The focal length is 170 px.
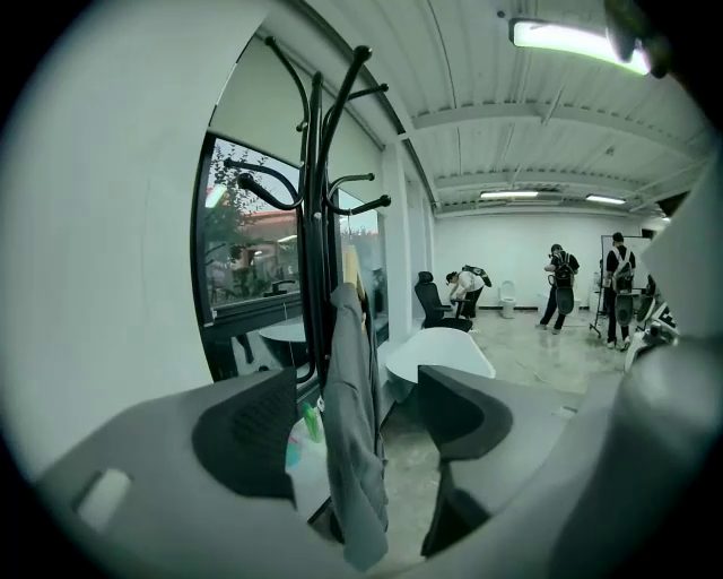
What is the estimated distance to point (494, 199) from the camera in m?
3.098

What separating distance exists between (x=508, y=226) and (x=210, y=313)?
5.062m

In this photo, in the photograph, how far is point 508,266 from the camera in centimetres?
329.0

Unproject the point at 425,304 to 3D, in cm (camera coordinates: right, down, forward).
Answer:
(85.4, 23.0, 219.3)

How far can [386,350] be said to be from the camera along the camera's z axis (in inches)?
63.04

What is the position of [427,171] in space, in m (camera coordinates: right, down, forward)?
(1.041, -1.838, 2.283)

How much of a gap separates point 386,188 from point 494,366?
7.738ft

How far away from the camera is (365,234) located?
4.800 feet

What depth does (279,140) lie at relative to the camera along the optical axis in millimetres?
535

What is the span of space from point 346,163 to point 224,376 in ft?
4.452

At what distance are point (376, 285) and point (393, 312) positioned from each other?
32.9 cm

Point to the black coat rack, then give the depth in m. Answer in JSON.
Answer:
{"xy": [315, 171], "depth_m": 0.235}

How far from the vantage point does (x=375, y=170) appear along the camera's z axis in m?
1.431

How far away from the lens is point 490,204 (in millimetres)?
3228

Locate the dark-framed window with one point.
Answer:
[244,271]

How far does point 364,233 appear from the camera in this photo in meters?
1.441

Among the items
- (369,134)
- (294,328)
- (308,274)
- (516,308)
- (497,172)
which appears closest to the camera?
(308,274)

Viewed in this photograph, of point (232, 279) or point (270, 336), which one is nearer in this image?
point (232, 279)

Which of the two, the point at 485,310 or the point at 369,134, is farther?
the point at 485,310
